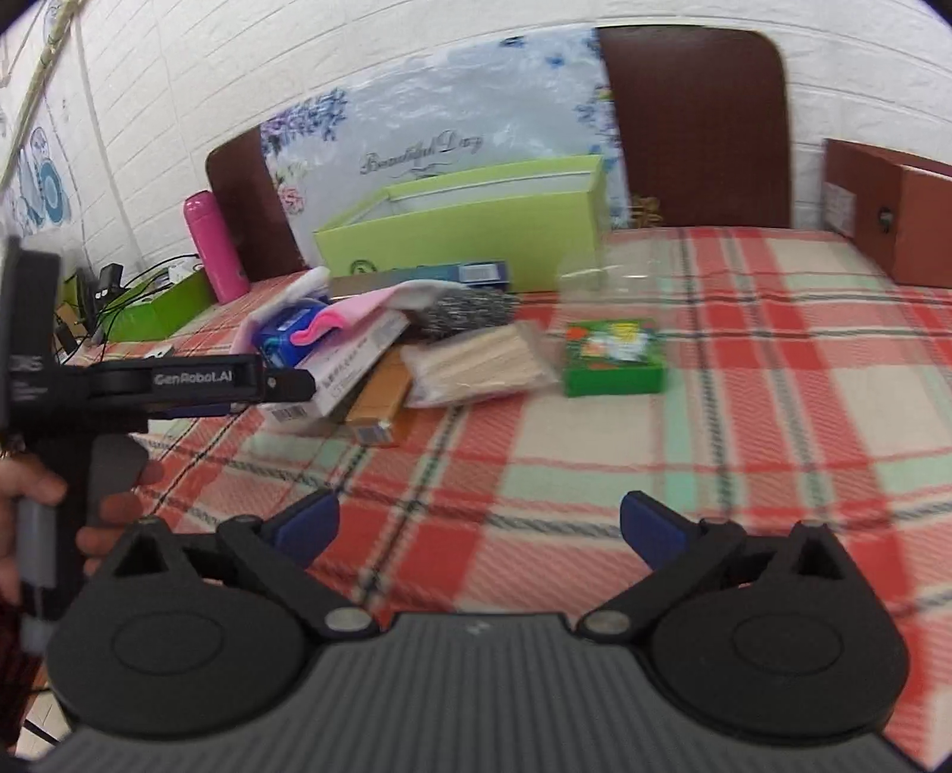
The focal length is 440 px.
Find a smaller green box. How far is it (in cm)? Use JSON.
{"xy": [610, 355], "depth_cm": 25.8}
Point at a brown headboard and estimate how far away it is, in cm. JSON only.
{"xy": [699, 95], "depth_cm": 35.3}
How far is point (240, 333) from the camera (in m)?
0.323
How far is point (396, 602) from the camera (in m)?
0.175
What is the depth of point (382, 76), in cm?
44.0
